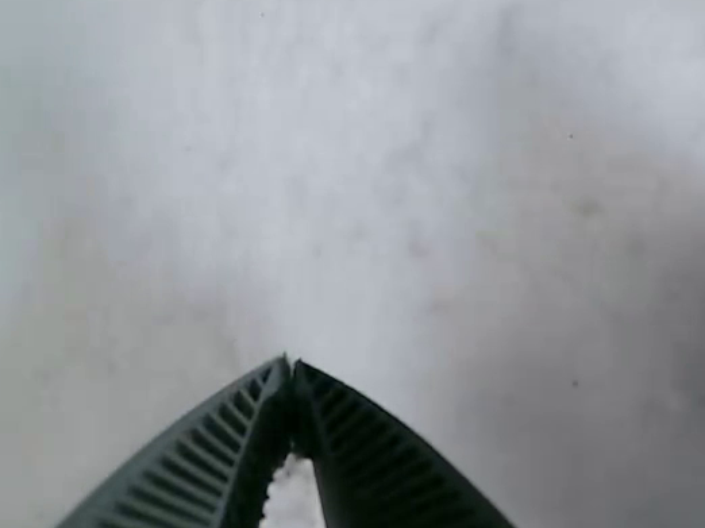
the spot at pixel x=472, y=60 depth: 7 in
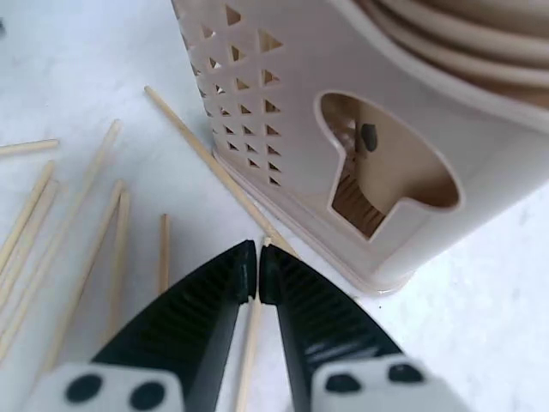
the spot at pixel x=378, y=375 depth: 3 in
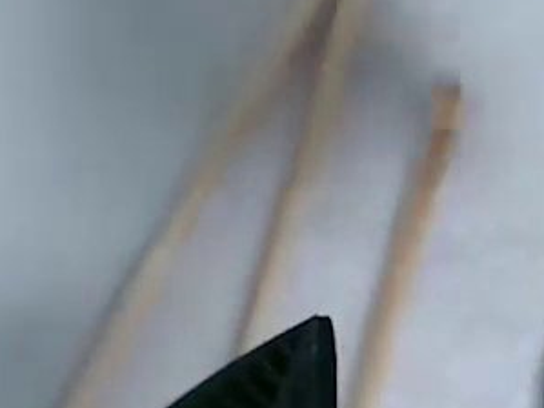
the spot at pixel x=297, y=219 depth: 7 in
